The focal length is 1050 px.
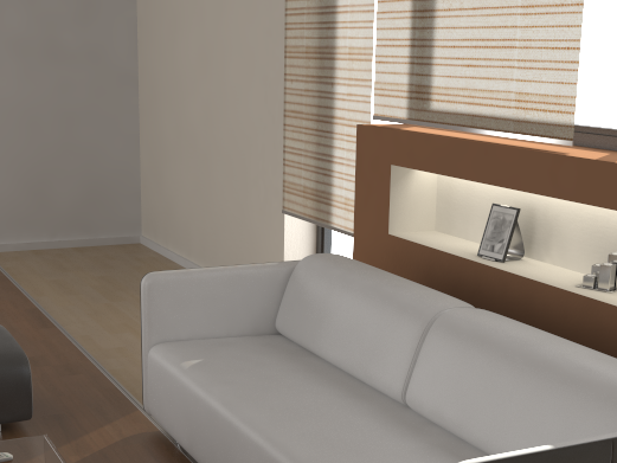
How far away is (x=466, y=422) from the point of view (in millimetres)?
3184

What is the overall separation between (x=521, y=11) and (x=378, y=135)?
104cm

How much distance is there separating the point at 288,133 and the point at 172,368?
2236mm

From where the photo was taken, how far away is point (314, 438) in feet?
10.4

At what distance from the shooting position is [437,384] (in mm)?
3355

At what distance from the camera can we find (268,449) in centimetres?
316

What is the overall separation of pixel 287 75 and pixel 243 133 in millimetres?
755

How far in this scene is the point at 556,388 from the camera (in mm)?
2902

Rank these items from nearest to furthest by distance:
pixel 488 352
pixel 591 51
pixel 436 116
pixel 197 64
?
1. pixel 488 352
2. pixel 591 51
3. pixel 436 116
4. pixel 197 64

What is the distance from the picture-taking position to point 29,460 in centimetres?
318

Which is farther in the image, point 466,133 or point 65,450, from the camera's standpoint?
point 466,133

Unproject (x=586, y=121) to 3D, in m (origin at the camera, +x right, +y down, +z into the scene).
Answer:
(1.07, -0.42, 4.09)

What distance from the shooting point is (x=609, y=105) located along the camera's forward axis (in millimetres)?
3973

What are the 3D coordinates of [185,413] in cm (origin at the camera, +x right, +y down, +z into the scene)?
(-45, 67, 382)

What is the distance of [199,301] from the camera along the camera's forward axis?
4.29 meters

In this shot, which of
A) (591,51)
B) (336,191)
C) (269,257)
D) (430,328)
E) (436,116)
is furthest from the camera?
(269,257)

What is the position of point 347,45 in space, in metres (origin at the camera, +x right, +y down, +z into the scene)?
(0.19, -0.90, 5.22)

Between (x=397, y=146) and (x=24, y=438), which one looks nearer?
(x=24, y=438)

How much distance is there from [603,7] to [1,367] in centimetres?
269

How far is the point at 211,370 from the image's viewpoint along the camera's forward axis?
3.85 meters

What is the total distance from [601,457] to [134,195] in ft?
21.0

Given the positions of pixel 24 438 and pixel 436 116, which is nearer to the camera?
pixel 24 438

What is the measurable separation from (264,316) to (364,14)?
1576mm
